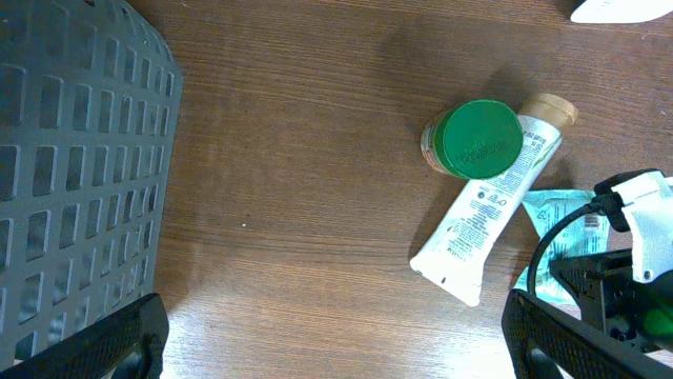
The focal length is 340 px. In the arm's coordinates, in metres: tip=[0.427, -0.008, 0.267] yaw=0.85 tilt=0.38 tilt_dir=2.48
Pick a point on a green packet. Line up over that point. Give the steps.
Green packet: pixel (550, 204)
Going straight down, the gripper lands at: (343, 202)
Offset right in the image ~ 0.208 m
Offset up in the image ~ 0.001 m
Image right, in the arm's axes = (cos(yaw), sin(yaw)) = (cos(0.85), sin(0.85)) = (0.660, 0.751)
Image up, in the arm's axes = (-sin(yaw), cos(yaw)) = (-0.751, 0.660)
Move = offset right * image right + offset up * image up = 0.208 * (0.660, 0.751) + 0.001 * (-0.751, 0.660) = (0.137, 0.157) m
New position = tip + move = (0.427, -0.008) + (0.137, 0.157) = (0.564, 0.149) m
Length of the move = sqrt(0.137**2 + 0.157**2) = 0.208 m
Lined up to begin with (within 0.02 m)? 0.208 >= 0.02, so no
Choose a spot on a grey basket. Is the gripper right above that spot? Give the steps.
Grey basket: pixel (92, 75)
Going straight down, the gripper lands at: (343, 202)
Offset right in the image ~ -0.151 m
Offset up in the image ~ 0.093 m
Image right, in the arm's axes = (cos(yaw), sin(yaw)) = (cos(0.85), sin(0.85)) = (0.660, 0.751)
Image up, in the arm's axes = (-sin(yaw), cos(yaw)) = (-0.751, 0.660)
Move = offset right * image right + offset up * image up = -0.151 * (0.660, 0.751) + 0.093 * (-0.751, 0.660) = (-0.170, -0.052) m
New position = tip + move = (0.427, -0.008) + (-0.170, -0.052) = (0.257, -0.060) m
Length of the move = sqrt((-0.170)**2 + (-0.052)**2) = 0.178 m
Lined up (within 0.02 m)? 0.178 >= 0.02, so no
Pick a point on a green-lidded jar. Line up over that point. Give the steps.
Green-lidded jar: pixel (473, 136)
Going straight down, the gripper lands at: (343, 202)
Offset right in the image ~ 0.106 m
Offset up in the image ~ 0.064 m
Image right, in the arm's axes = (cos(yaw), sin(yaw)) = (cos(0.85), sin(0.85)) = (0.660, 0.751)
Image up, in the arm's axes = (-sin(yaw), cos(yaw)) = (-0.751, 0.660)
Move = offset right * image right + offset up * image up = 0.106 * (0.660, 0.751) + 0.064 * (-0.751, 0.660) = (0.022, 0.122) m
New position = tip + move = (0.427, -0.008) + (0.022, 0.122) = (0.449, 0.114) m
Length of the move = sqrt(0.022**2 + 0.122**2) = 0.124 m
Lined up to begin with (within 0.02 m)? 0.124 >= 0.02, so no
